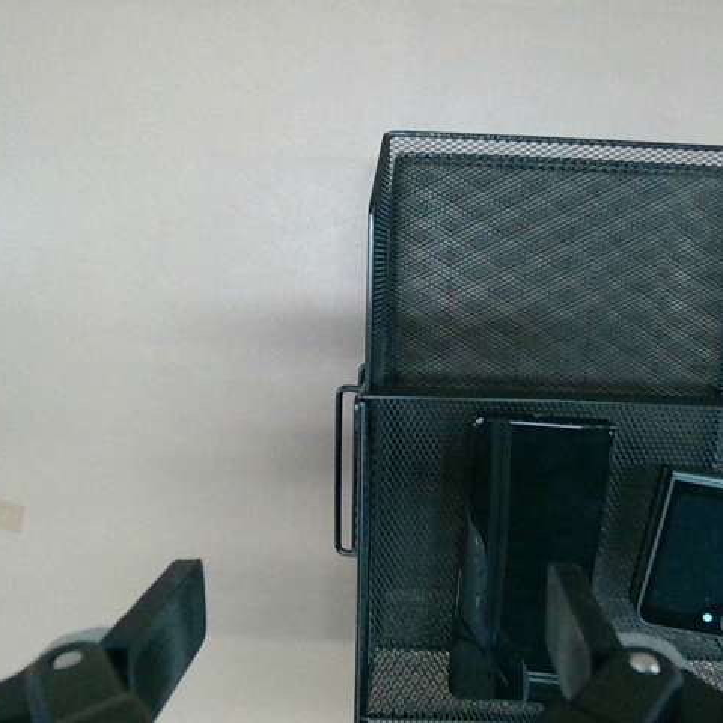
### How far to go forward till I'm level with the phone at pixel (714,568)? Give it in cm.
About 12.1 cm along the axis.

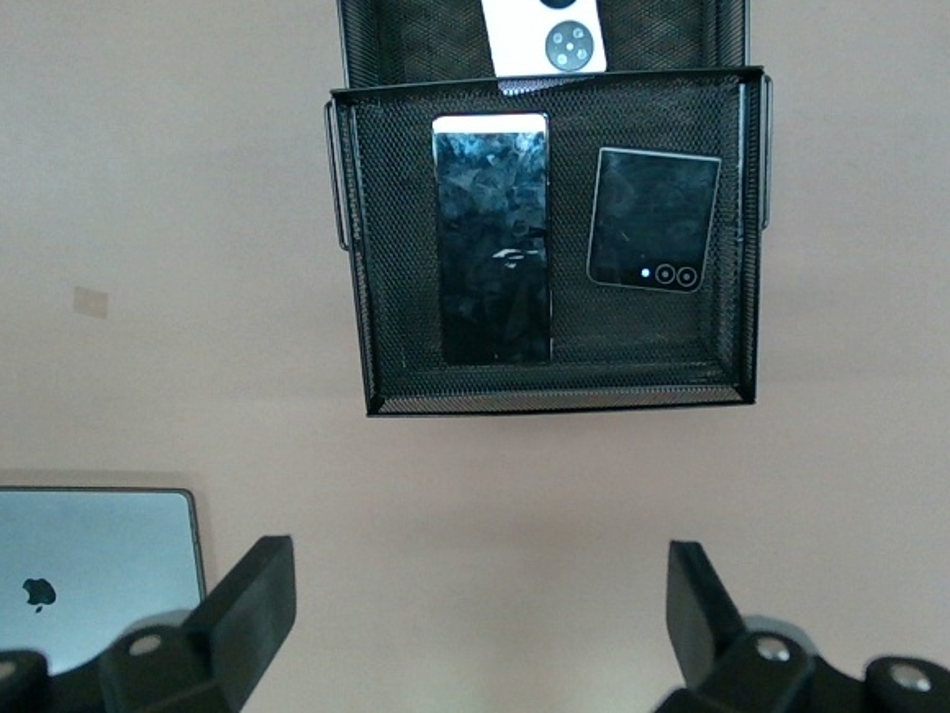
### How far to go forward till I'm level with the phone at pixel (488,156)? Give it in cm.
About 23.6 cm along the axis.

